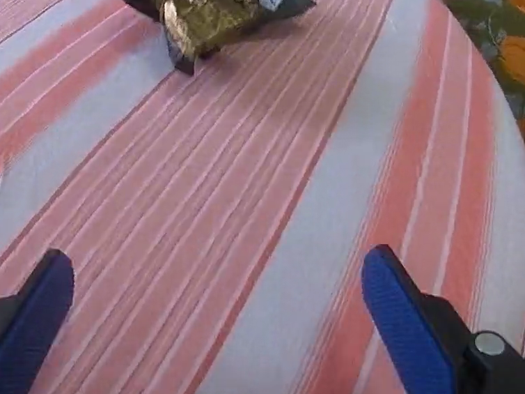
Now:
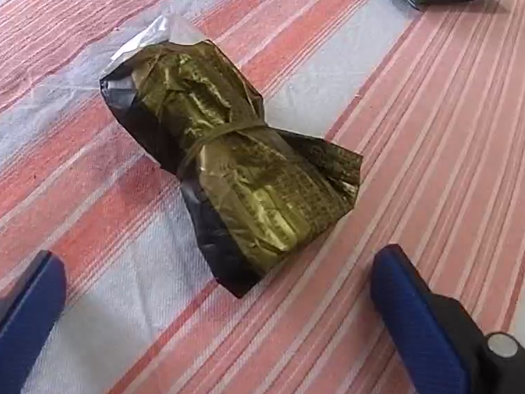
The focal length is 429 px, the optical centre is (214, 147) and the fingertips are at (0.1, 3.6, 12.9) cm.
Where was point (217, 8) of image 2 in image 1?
[2, 76]
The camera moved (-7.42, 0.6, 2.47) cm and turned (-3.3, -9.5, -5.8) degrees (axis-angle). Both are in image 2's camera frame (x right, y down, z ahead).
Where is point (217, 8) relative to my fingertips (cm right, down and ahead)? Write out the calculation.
Same point in image 1: (2, 76)
Lens distortion: too large to triangulate
Depth ≈ 19.7 cm
Right of the camera ≈ 0.2 cm
Down from the camera ≈ -6.7 cm
From the fingertips = (right, down, depth) - fingertips = (0.2, -6.7, 19.7) - (0.1, 3.6, 12.9) = (0.1, -10.3, 6.8) cm
Would closing now pinch that exact spot? no
